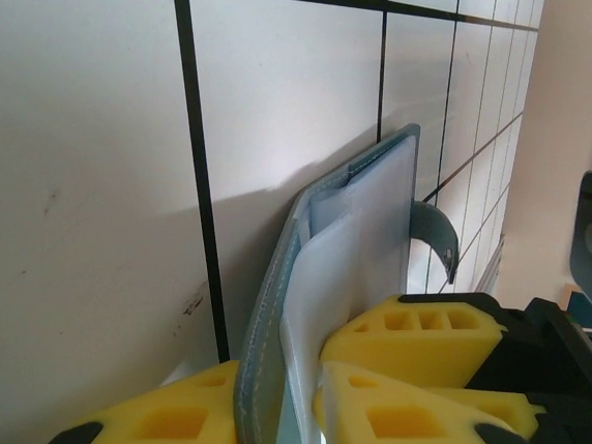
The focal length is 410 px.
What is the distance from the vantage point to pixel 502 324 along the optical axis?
14.9 cm

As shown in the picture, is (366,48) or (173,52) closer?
(173,52)

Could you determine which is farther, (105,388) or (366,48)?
(366,48)

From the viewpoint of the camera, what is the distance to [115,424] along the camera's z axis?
62mm

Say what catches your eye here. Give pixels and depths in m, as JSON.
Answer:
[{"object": "frosted plastic sleeve", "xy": [367, 228], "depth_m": 0.156}]

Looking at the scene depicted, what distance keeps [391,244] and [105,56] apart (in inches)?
5.74

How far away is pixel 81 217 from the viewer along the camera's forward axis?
0.070m

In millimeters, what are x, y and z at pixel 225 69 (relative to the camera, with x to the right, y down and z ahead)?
(-16, -34, 93)

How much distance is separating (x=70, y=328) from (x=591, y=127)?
0.693 m

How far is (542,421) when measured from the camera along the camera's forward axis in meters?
0.114

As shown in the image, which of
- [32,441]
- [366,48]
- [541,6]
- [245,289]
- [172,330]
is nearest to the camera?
[32,441]

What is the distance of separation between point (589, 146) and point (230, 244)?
654mm

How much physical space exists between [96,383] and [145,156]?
1.81 inches

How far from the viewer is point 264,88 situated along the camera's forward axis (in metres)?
0.105

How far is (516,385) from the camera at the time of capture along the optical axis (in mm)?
152

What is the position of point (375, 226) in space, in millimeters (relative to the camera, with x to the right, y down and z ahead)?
(31, 2, 162)

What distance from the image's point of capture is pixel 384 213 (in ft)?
0.557

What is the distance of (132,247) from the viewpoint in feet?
0.265
